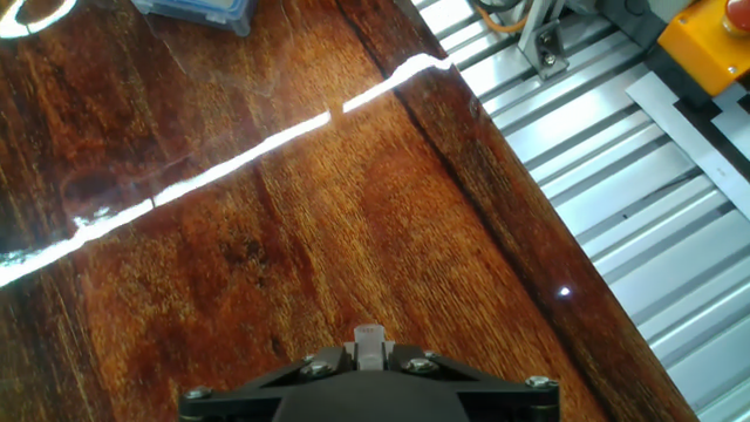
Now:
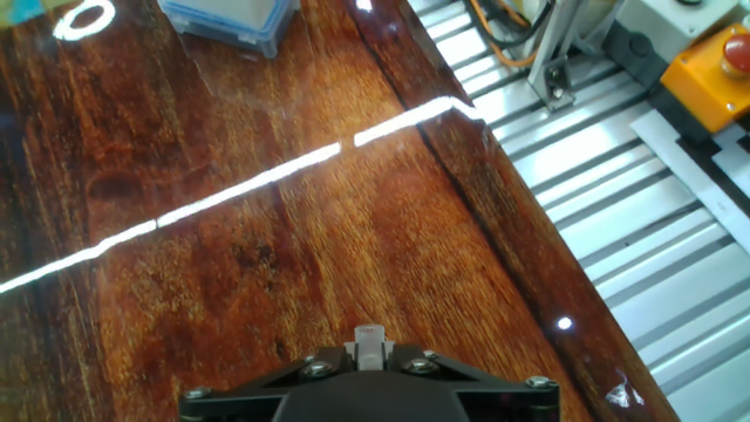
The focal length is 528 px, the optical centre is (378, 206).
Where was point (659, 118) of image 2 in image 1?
[656, 81]
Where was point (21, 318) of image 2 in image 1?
[9, 329]
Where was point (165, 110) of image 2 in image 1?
[136, 101]
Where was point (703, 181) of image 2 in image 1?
[703, 146]
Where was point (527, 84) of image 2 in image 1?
[518, 51]
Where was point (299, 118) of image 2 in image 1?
[278, 102]
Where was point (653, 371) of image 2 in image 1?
[653, 345]
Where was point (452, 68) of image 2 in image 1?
[437, 36]
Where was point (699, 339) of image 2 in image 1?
[698, 311]
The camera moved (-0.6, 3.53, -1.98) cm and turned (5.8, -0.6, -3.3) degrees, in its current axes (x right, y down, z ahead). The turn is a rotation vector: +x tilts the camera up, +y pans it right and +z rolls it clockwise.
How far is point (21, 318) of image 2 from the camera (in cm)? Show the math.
Match in image 1: (9, 329)
Lens distortion: small
Without the rotation = (9, 329) rotated by (-5.8, 0.6, 3.3) degrees = (-1, 364)
Shift in y = 364 − 318 = 46 px
Pixels from centre = 364 − 206 = 158 px
Depth = (focal length × move down − pixels from centre × move ahead) ÷ shift = (528 × 3.53 − 158 × (-1.98)) ÷ 46 = (1863.84 − (-312.84)) ÷ 46 = 2176.68 ÷ 46 = 47.3 cm
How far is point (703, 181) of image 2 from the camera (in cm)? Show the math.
Match in image 1: (703, 146)
Lens distortion: small
Without the rotation = (703, 146) rotated by (-5.8, 0.6, 3.3) degrees = (711, 218)
Shift in y = 218 − 181 = 37 px
Pixels from centre = 218 − 206 = 12 px
Depth = (focal length × move down − pixels from centre × move ahead) ÷ shift = (528 × 3.53 − 12 × (-1.98)) ÷ 37 = (1863.84 − (-23.76)) ÷ 37 = 1887.6 ÷ 37 = 51.0 cm
